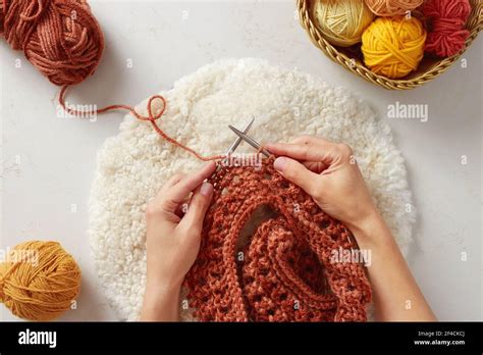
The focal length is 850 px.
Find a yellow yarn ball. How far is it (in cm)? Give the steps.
Pixel: (393, 46)
Opposite edges: (365, 62), (423, 29)
Size in the image = √((423 − 365)² + (62 − 29)²) = 67 px
Actual size ≈ 7.4 cm
Depth = focal length × actual size ÷ size in the image = 850 × 7.4 ÷ 67 = 93.9 cm
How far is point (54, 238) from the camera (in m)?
1.02
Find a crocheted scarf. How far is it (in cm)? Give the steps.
Pixel: (273, 255)
Opposite edges: (206, 214), (365, 314)
Size in the image = √((365 − 206)² + (314 − 214)²) = 188 px
Actual size ≈ 21.0 cm
Depth = focal length × actual size ÷ size in the image = 850 × 21.0 ÷ 188 = 94.9 cm
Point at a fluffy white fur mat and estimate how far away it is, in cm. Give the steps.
Pixel: (211, 135)
Opposite edges: (92, 202), (367, 107)
Size in the image = √((367 − 92)² + (202 − 107)²) = 291 px
Actual size ≈ 34.3 cm
Depth = focal length × actual size ÷ size in the image = 850 × 34.3 ÷ 291 = 100.2 cm
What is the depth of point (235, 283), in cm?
94.2
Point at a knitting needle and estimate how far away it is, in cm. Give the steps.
Pixel: (233, 146)
Opposite edges: (212, 176), (254, 117)
Size in the image = √((254 − 212)² + (176 − 117)²) = 72 px
Actual size ≈ 8.3 cm
Depth = focal length × actual size ÷ size in the image = 850 × 8.3 ÷ 72 = 98.0 cm
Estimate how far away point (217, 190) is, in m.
0.97
